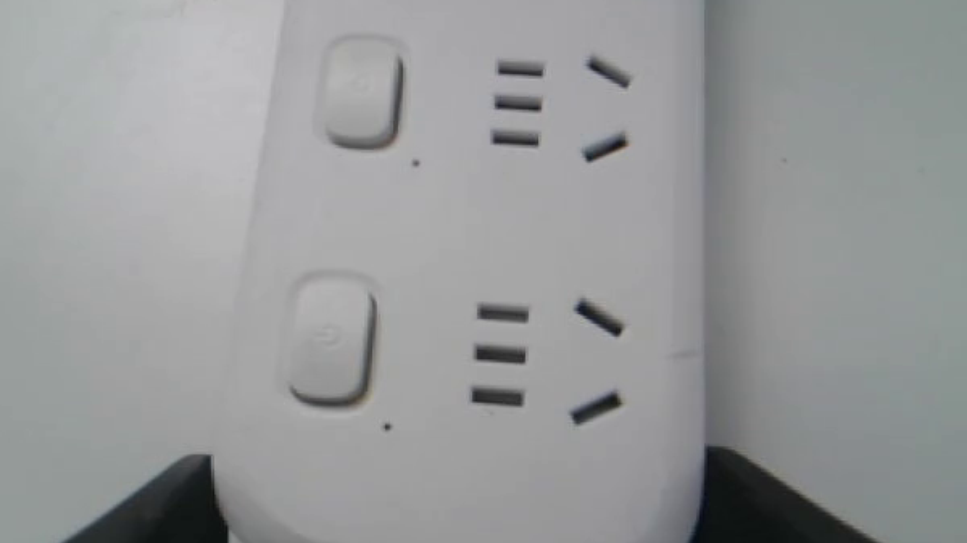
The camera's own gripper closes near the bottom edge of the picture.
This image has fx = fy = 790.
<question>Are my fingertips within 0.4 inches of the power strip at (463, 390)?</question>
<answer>no</answer>
